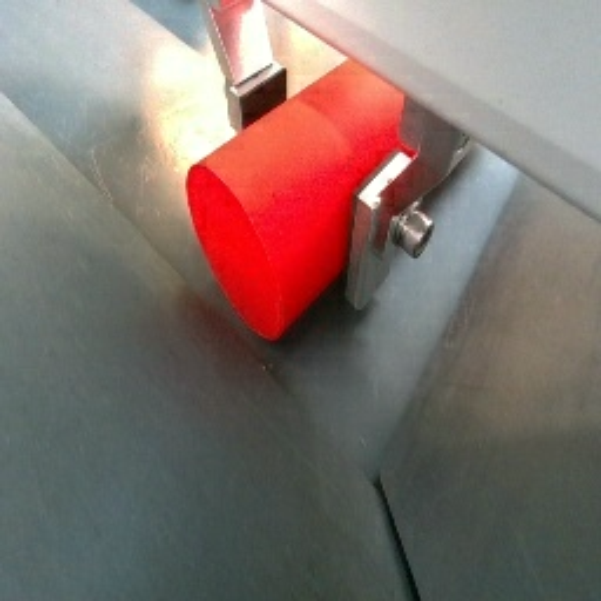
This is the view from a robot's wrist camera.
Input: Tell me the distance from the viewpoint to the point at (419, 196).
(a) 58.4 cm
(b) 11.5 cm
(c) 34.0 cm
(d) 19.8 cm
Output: b
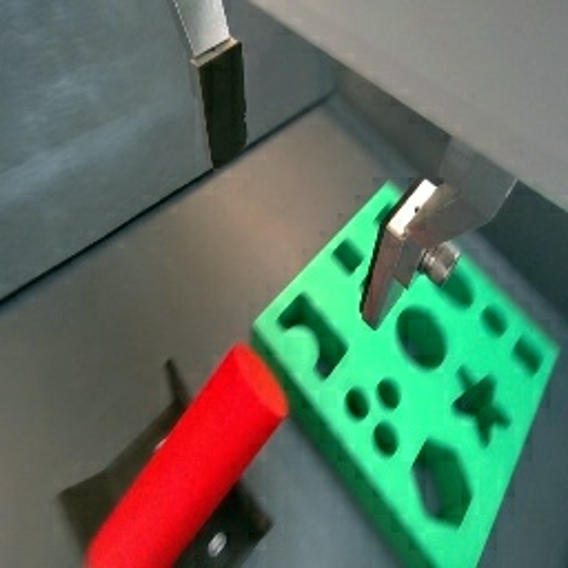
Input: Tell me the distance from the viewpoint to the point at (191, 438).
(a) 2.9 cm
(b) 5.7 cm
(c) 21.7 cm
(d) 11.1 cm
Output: c
